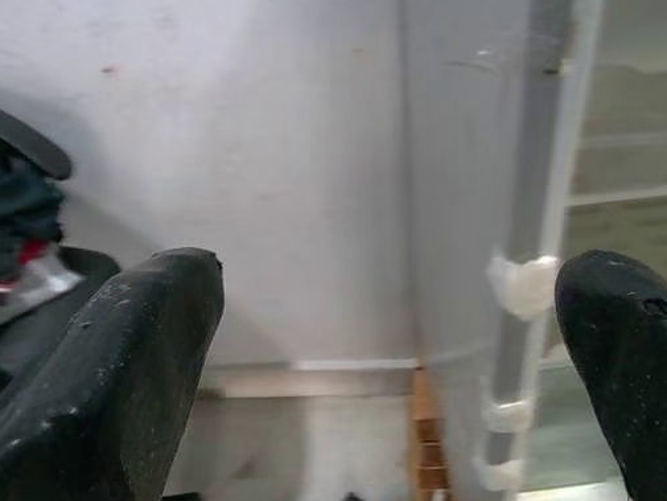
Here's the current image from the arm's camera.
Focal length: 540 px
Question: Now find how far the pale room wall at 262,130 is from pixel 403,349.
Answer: 18.4 inches

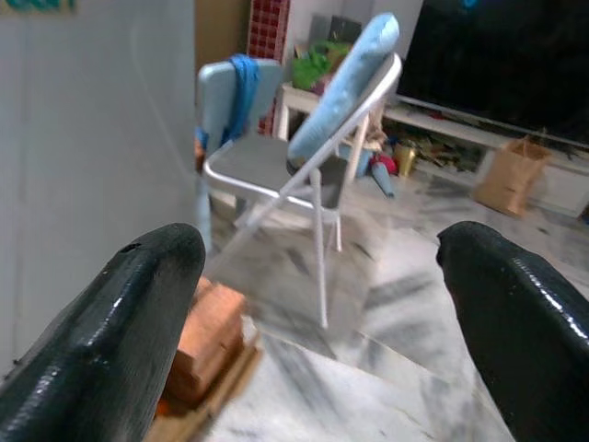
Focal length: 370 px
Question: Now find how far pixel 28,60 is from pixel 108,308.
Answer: 15.5 inches

